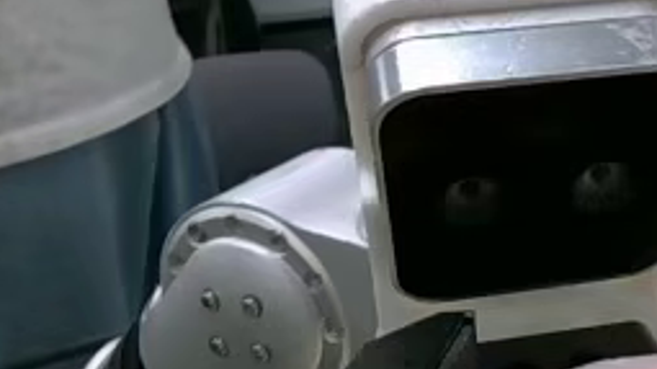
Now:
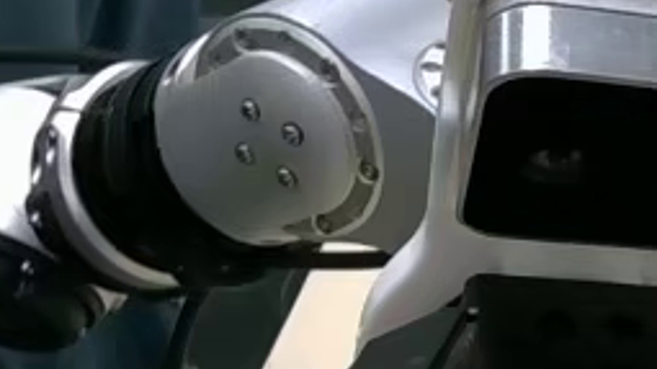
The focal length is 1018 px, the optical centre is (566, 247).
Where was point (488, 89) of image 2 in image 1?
moved
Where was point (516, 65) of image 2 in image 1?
moved
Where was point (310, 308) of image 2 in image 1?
out of view
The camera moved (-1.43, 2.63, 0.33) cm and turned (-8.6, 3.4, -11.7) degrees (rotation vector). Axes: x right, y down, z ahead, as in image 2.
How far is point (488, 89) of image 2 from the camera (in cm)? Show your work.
In image 1: it moved, so can't triangulate
Depth by eye ≈ 10.9 cm
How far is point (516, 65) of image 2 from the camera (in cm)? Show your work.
In image 1: it moved, so can't triangulate
Depth by eye ≈ 10.6 cm
